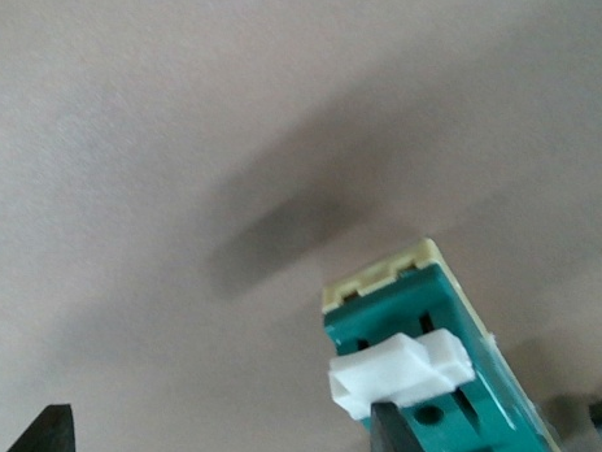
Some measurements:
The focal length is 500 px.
1. Suppose the lever moved straight down the image without any sideways drift. Would it end up in the left half of the frame?
A: no
B: yes
A
2. Would the NumPy slice img[:, :img.shape[1] // 2] include the switch?
A: no
B: yes
A
3. Because of the switch, which side of the frame is the safe lane, right or left?
A: left
B: right
A
